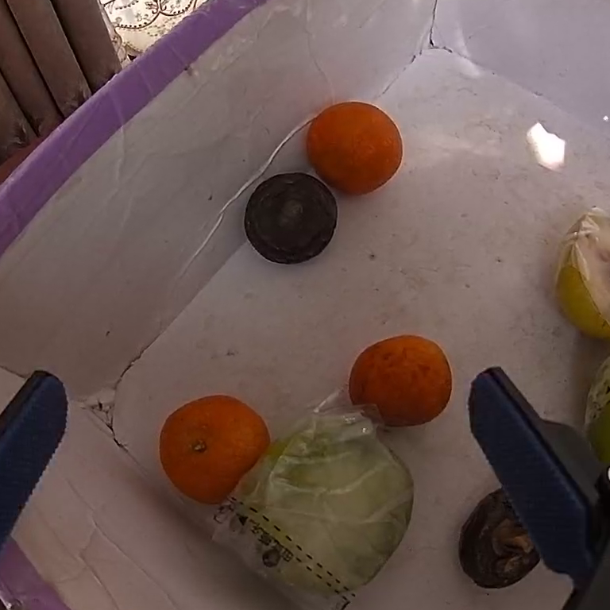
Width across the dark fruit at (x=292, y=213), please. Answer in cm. It measures about 4.0 cm.
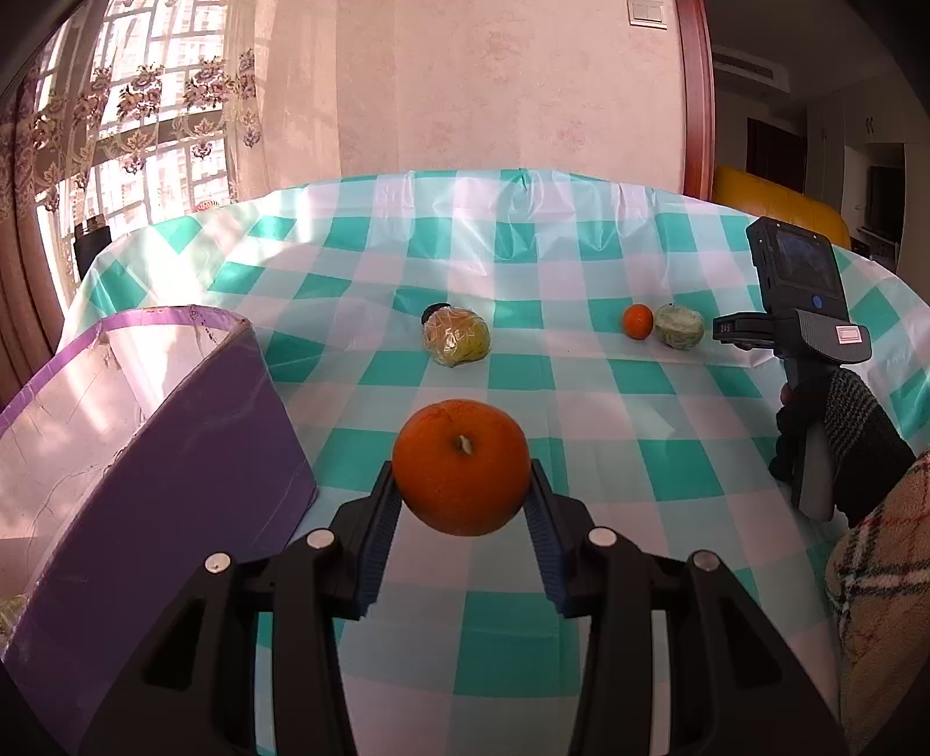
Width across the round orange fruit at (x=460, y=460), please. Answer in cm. It measures about 4.0 cm.
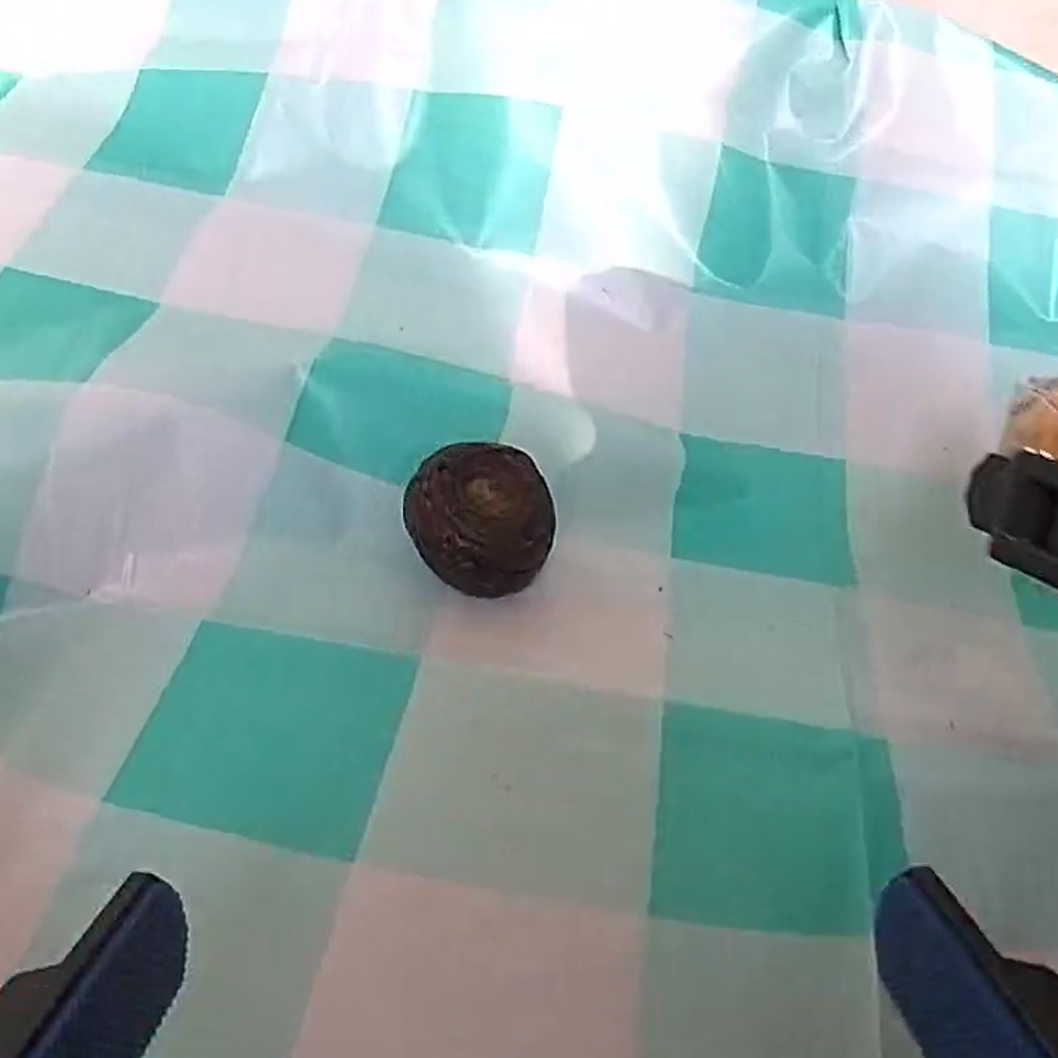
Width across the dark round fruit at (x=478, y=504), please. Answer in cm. It measures about 3.7 cm.
